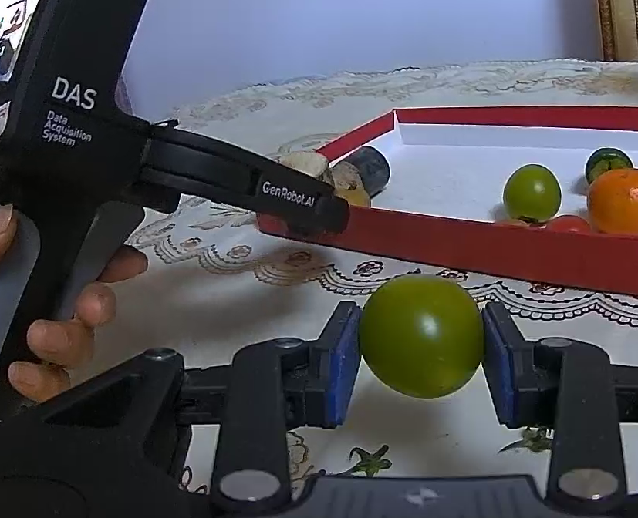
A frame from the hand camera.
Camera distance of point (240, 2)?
123.9 cm.
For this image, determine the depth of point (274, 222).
40.5 cm.
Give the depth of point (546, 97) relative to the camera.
56.3 cm.
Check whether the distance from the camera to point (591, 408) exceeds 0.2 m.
No.
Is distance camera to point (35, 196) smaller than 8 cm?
No.
